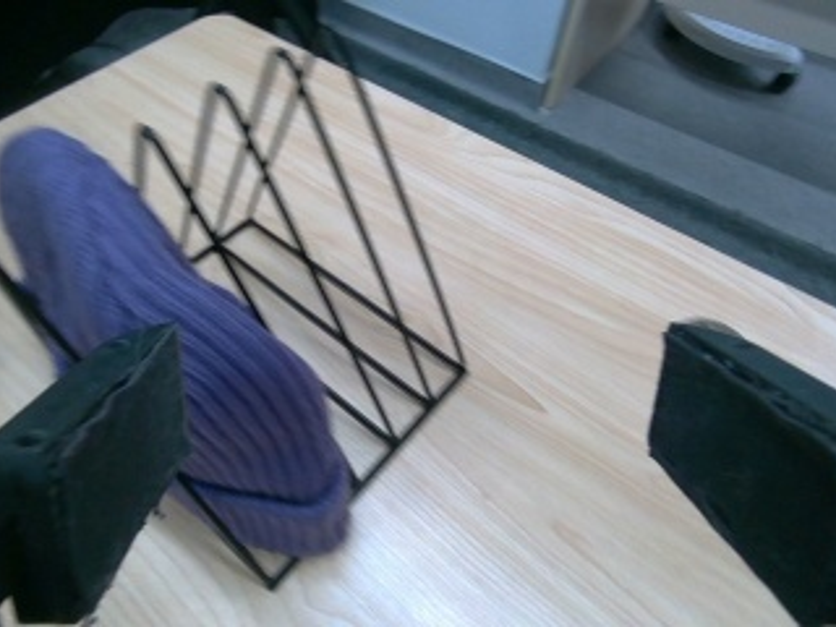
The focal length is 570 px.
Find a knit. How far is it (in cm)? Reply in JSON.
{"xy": [116, 280], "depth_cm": 16.2}
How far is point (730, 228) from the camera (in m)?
1.210
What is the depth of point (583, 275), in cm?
38.1
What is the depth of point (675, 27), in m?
1.666
